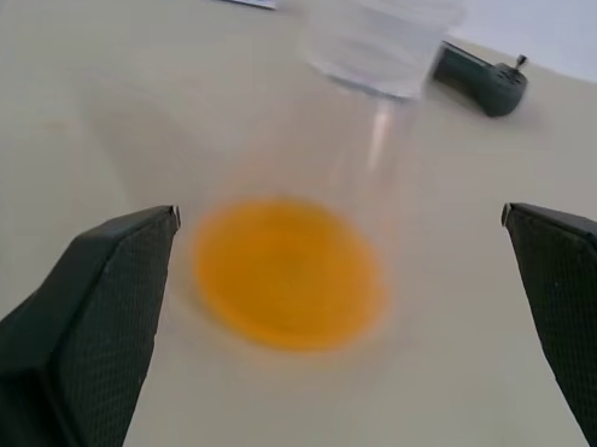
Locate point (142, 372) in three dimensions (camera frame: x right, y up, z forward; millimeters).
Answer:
(-26, -25, 81)

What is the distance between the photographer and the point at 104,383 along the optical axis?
0.223 feet

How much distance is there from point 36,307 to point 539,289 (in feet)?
0.26

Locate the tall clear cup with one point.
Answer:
(360, 137)

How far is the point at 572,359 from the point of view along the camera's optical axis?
2.93 inches

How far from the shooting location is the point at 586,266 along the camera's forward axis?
7.1cm

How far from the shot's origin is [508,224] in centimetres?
10.0

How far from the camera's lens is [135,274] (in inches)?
3.10

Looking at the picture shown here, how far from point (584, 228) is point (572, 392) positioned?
0.086ft

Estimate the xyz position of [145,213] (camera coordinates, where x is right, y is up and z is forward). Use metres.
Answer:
(-0.030, 0.002, 0.094)

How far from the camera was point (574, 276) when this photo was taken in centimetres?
7.4

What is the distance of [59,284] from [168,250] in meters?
0.03

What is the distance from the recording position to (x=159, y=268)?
91 millimetres

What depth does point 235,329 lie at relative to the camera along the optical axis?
0.21m
